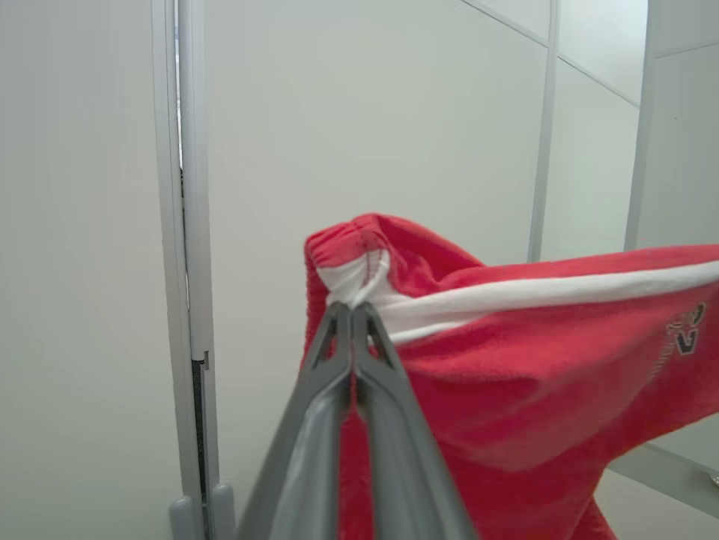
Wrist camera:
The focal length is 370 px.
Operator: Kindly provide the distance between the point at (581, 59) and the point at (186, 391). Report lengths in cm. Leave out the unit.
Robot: 137.4
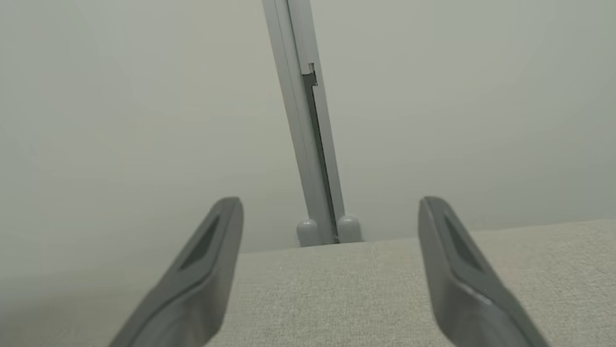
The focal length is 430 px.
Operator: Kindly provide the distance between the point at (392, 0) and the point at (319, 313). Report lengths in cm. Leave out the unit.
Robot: 46.4
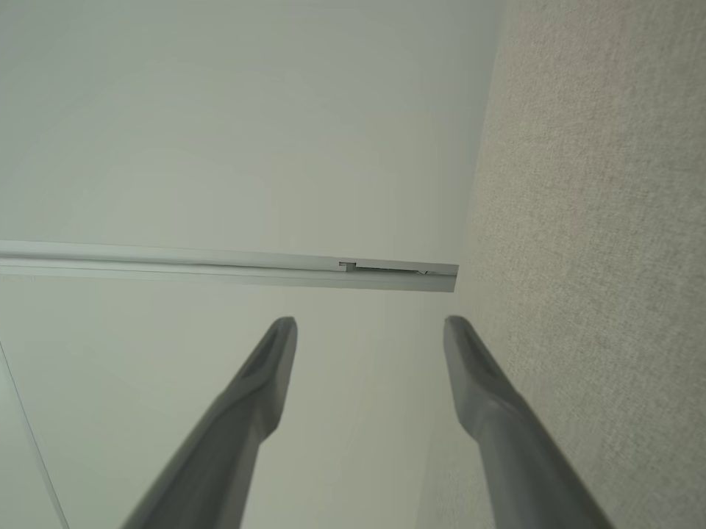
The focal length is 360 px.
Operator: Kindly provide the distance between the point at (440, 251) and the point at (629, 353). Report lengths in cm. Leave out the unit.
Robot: 60.9
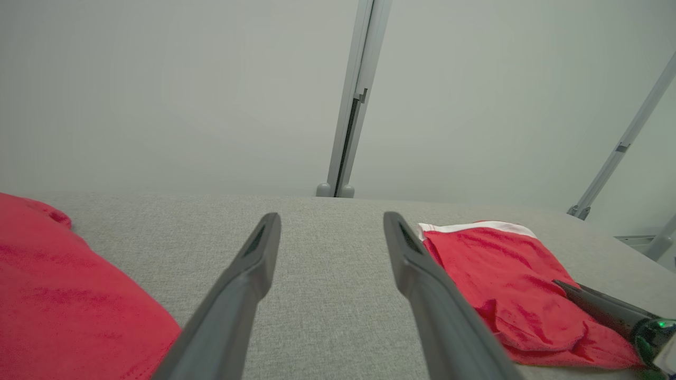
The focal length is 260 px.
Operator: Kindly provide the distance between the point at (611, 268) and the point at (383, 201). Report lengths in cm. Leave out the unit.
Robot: 34.3
